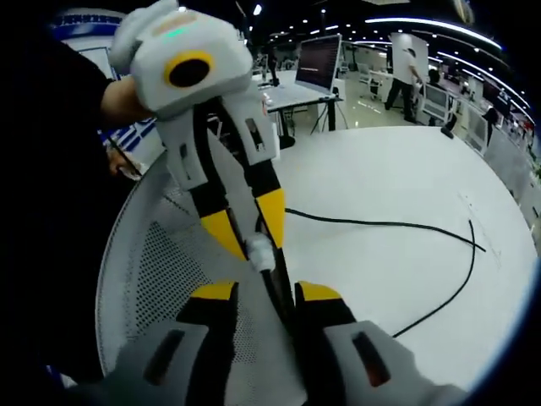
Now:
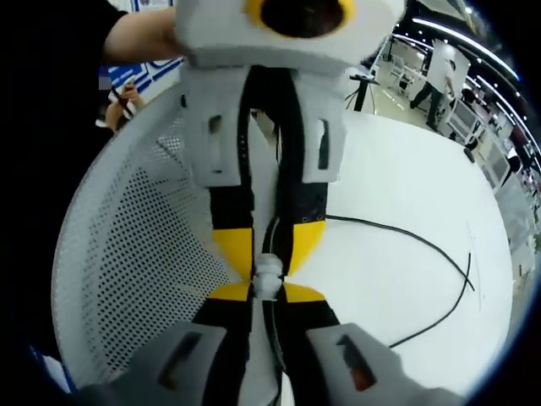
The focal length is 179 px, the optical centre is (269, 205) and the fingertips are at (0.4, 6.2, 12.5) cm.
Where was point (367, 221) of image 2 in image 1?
[358, 221]
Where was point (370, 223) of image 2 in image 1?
[361, 223]
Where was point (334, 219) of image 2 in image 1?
[324, 221]
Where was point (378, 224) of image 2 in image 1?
[369, 222]
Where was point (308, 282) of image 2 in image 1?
[323, 282]
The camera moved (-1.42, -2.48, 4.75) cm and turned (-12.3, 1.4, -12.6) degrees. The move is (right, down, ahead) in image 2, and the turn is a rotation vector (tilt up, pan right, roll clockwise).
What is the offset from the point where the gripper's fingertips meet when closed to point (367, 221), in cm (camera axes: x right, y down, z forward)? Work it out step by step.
Match in image 1: (358, 221)
Lens distortion: too large to triangulate
Estimated depth ≈ 29.1 cm
Right of the camera ≈ 17.8 cm
Down from the camera ≈ 2.9 cm
Offset = (right, down, depth) − fingertips = (17.8, 2.9, 29.1) − (0.4, 6.2, 12.5) = (17.4, -3.3, 16.6) cm
Would closing now pinch that exact spot? no
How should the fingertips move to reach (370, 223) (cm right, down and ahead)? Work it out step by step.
Match in image 1: (361, 223)
Lens distortion: too large to triangulate
Estimated depth ≈ 28.8 cm
Right of the camera ≈ 18.4 cm
Down from the camera ≈ 3.4 cm
Offset = (right, down, depth) − fingertips = (18.4, 3.4, 28.8) − (0.4, 6.2, 12.5) = (18.0, -2.8, 16.3) cm
Would closing now pinch that exact spot? no
